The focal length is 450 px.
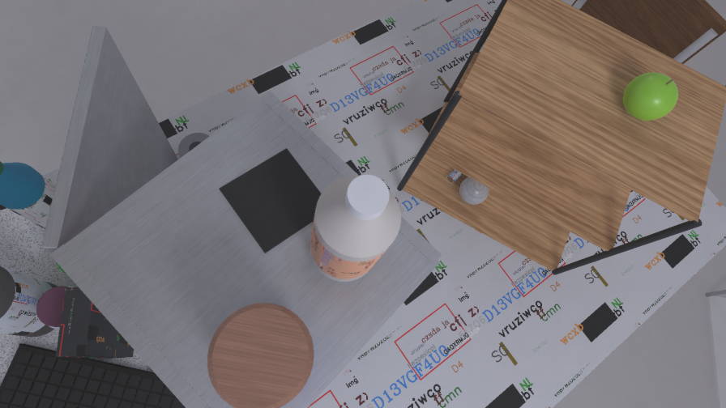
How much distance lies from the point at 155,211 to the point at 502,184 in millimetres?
537

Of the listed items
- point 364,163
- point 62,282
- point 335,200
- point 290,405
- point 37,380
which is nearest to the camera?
point 335,200

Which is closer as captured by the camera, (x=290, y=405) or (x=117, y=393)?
(x=290, y=405)

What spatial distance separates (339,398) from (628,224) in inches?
27.59

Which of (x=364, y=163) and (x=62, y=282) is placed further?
(x=364, y=163)

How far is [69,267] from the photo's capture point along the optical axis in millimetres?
420

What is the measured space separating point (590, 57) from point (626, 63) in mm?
57

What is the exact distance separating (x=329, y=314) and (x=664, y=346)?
6.484 ft

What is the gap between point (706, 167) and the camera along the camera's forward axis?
62.0cm

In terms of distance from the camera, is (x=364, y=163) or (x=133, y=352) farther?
(x=364, y=163)

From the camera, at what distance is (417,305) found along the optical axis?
2.771 ft

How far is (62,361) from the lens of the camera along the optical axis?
71.3cm

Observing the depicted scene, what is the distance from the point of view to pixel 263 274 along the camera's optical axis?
1.460 feet

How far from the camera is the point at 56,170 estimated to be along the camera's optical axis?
0.827m

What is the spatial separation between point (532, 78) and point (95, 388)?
802 mm

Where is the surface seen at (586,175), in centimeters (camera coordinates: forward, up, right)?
(78.8, 5.0, 38.7)

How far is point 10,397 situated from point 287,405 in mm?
552

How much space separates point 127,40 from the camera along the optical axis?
1970mm

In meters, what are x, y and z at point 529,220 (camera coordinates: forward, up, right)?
(0.931, -0.034, 0.341)

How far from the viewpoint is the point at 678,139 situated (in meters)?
0.629

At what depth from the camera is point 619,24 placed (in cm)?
158.2

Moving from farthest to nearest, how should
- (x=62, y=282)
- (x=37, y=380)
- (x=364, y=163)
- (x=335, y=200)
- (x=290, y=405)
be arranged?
(x=364, y=163) → (x=62, y=282) → (x=37, y=380) → (x=290, y=405) → (x=335, y=200)

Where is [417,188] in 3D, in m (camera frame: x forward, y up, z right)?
(0.918, 0.032, 0.111)
